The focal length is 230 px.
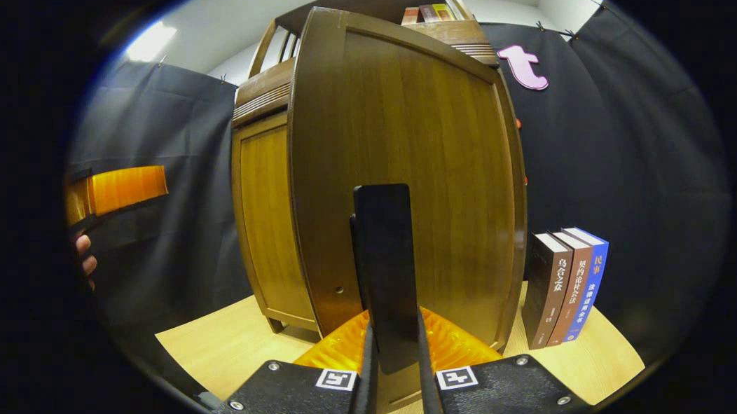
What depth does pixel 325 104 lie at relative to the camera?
11.9 centimetres

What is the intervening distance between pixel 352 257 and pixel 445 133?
124 millimetres

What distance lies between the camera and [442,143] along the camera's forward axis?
0.511 ft

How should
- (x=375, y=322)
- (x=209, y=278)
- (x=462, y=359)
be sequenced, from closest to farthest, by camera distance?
(x=462, y=359) → (x=375, y=322) → (x=209, y=278)

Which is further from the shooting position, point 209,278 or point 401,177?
point 209,278

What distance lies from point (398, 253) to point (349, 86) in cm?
12.0

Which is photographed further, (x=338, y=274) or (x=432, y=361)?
(x=338, y=274)

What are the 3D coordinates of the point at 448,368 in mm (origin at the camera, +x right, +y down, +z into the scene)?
(30, 75, 64)

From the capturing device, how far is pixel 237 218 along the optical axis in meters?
0.391

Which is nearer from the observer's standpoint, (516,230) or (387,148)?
(387,148)

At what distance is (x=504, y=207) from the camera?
0.613ft

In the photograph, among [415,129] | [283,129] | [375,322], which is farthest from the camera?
[283,129]

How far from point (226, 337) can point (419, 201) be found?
48.1cm

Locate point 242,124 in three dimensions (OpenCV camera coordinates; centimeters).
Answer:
(-25.6, -18.5, 37.0)

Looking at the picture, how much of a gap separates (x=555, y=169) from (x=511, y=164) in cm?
44.4

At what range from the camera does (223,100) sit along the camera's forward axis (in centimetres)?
100.8

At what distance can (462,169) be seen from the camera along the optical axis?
0.164 metres

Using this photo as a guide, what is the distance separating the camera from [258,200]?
37.1cm

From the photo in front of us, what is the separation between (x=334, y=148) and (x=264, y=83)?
39.3 cm

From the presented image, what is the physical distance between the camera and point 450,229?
16.0cm

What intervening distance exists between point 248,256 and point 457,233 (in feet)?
1.289

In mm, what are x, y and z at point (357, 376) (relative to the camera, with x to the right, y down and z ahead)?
(-6, 72, 61)

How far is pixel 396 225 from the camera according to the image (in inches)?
4.32
